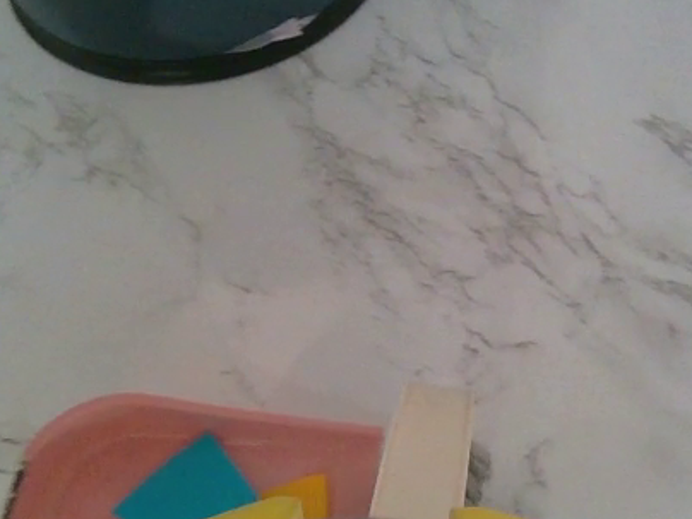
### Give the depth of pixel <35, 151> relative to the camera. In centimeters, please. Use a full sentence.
From the viewpoint of this photo, pixel <35, 151> is 35.1 centimeters away.

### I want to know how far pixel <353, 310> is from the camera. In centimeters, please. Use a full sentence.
The distance from the camera to pixel <353, 310> is 29.6 centimeters.

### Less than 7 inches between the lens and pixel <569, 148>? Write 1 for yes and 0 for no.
0

